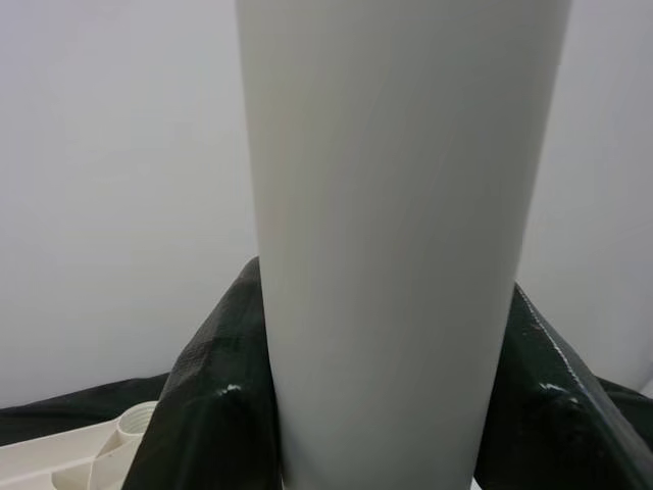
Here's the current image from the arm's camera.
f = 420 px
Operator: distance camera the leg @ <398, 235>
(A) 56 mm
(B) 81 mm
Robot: A
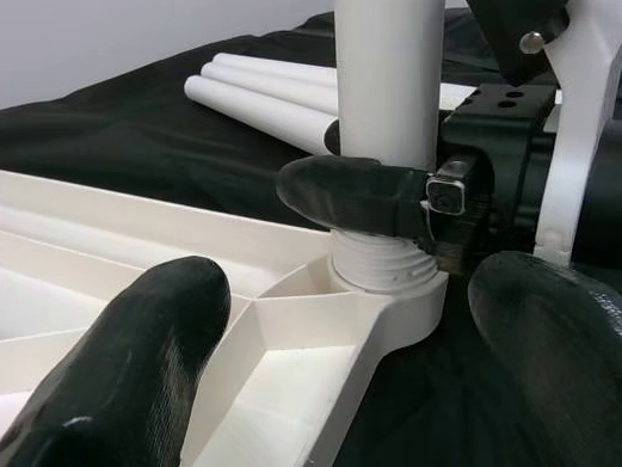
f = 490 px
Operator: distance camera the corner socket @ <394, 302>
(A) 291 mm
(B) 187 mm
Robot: B
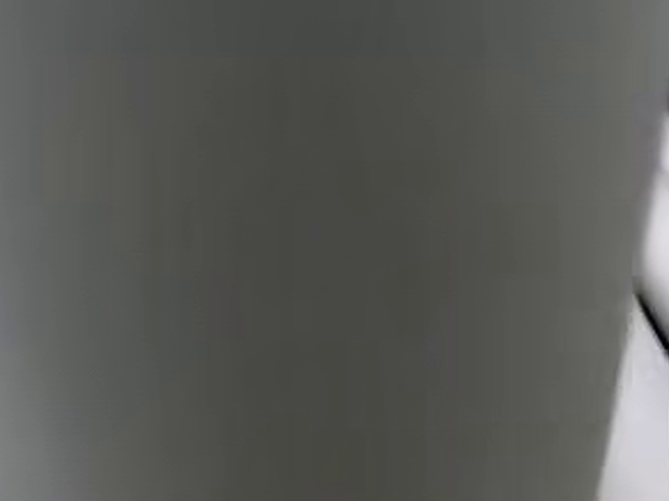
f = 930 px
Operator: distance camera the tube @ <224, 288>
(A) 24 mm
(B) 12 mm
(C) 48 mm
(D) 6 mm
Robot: C
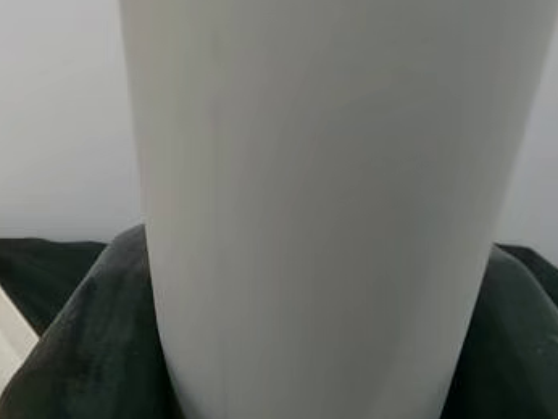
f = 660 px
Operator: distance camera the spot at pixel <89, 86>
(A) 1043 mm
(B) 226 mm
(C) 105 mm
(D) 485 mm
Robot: D
